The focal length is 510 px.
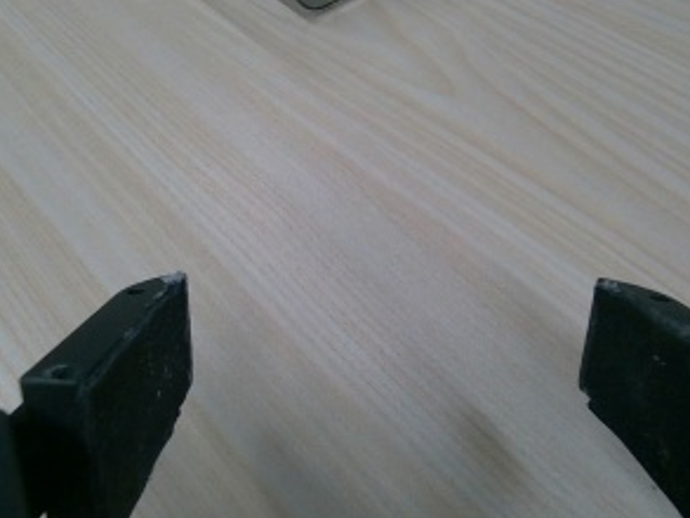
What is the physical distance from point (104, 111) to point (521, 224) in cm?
13.9

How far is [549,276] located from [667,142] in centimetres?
7.5

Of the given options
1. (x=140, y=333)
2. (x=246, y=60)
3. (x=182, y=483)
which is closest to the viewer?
(x=140, y=333)

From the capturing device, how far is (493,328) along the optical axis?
0.453ft

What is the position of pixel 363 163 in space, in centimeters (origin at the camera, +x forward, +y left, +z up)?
(16.4, -0.6, 3.0)

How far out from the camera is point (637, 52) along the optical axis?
200 mm

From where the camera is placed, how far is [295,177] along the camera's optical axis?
159 millimetres

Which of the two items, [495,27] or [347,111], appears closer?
[347,111]

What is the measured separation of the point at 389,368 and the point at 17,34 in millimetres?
179

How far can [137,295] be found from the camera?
82mm

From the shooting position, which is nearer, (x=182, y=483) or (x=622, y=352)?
(x=622, y=352)

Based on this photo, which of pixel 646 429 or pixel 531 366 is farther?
pixel 531 366

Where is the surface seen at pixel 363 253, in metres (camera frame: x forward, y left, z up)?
(0.147, -0.005, 0.002)

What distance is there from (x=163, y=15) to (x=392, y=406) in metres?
0.168

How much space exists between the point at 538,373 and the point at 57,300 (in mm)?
128

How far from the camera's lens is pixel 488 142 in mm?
172

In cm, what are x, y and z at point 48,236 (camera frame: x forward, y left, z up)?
(14.4, 8.4, 0.6)

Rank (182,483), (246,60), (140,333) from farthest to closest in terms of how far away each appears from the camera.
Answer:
(246,60) > (182,483) > (140,333)

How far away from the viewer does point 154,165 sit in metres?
0.158

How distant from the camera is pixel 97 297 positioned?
135 millimetres

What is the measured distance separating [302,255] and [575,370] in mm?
79

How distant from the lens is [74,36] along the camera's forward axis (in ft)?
0.609

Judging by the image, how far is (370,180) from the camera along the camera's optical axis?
0.528ft
